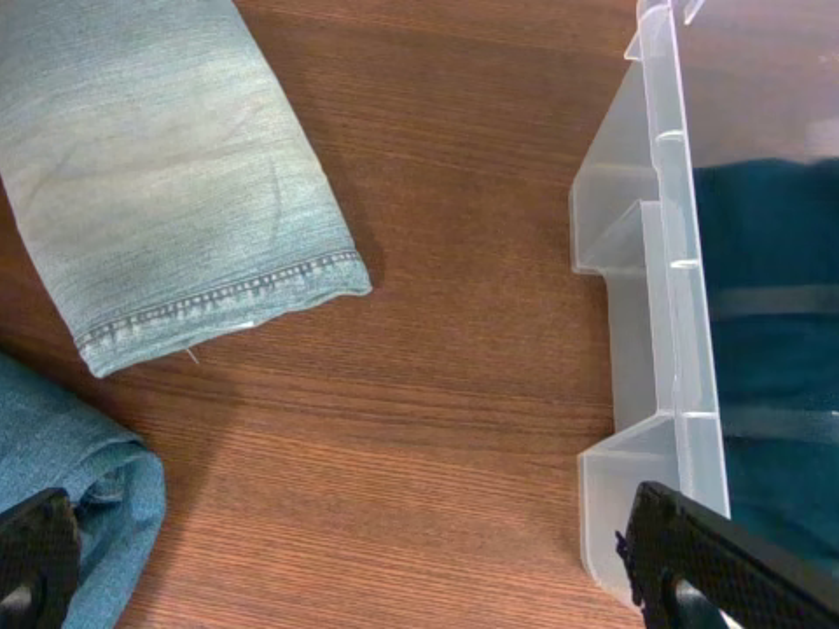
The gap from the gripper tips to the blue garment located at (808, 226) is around 27.4 centimetres.
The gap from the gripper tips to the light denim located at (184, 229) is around 23.0 centimetres.
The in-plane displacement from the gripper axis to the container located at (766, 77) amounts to 20.0 centimetres to the right and 5.6 centimetres up.
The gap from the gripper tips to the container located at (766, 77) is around 30.8 centimetres.
